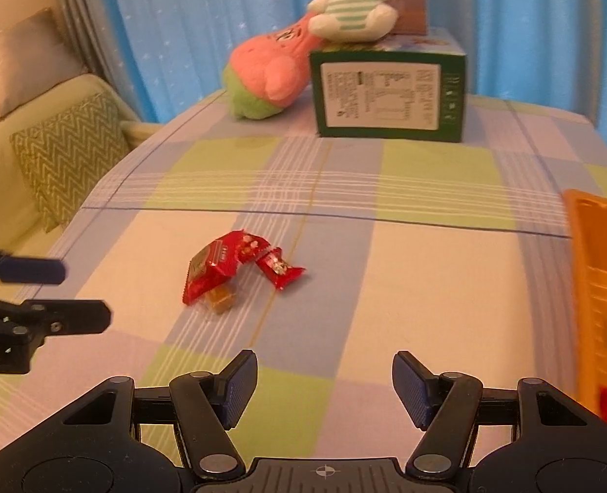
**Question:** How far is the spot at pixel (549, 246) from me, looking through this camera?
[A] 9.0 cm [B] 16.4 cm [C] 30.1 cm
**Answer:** C

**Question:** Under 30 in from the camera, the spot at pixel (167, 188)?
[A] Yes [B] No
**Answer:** A

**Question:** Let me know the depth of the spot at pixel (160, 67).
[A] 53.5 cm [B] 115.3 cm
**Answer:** B

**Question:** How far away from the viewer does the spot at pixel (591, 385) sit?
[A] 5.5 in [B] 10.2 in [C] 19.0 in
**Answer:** A

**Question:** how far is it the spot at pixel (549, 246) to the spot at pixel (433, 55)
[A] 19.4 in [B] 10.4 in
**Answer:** B

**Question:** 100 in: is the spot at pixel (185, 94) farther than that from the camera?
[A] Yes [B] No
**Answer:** B

